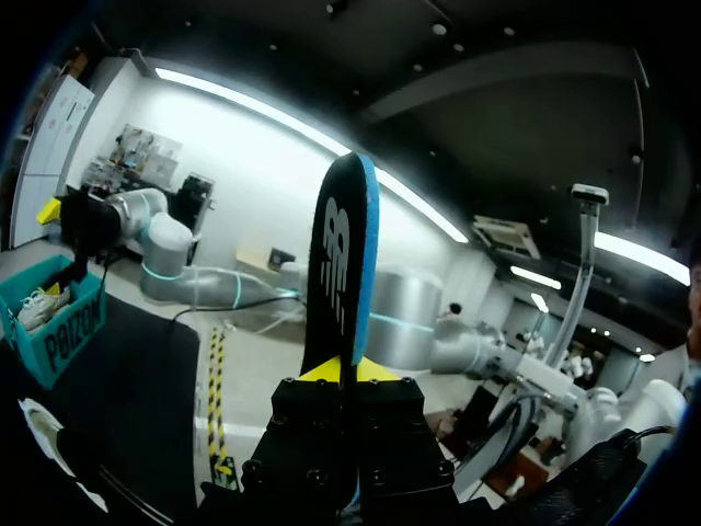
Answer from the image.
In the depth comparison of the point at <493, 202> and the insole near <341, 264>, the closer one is the insole near <341, 264>.
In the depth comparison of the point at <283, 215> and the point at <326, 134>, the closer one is the point at <326, 134>.
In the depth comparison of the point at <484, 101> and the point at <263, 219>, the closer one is the point at <484, 101>.
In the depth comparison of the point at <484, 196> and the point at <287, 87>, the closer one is the point at <287, 87>.
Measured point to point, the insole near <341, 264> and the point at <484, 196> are 13.9 ft apart.
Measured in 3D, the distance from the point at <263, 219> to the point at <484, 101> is 9.8 ft.
